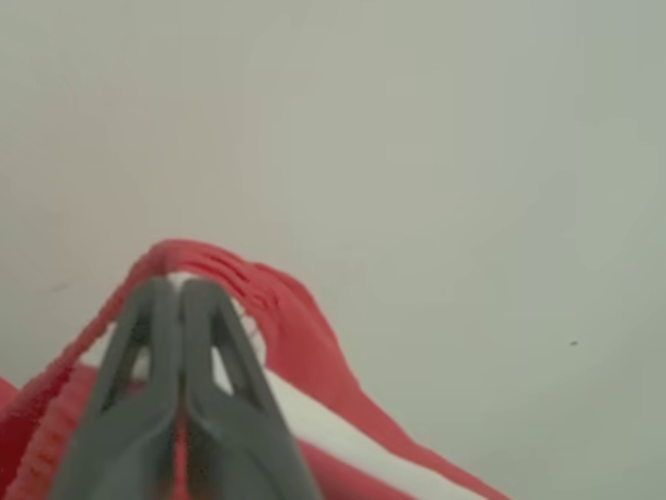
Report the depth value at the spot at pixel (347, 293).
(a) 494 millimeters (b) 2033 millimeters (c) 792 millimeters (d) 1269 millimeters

a

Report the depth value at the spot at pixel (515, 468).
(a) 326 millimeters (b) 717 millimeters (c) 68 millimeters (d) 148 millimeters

b

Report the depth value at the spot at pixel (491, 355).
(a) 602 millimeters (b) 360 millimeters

a

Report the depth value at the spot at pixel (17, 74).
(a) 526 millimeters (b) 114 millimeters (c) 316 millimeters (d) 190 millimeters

c

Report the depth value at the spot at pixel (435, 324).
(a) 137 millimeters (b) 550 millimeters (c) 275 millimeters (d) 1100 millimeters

b

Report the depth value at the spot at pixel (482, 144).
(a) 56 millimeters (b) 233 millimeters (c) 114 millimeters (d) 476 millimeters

d

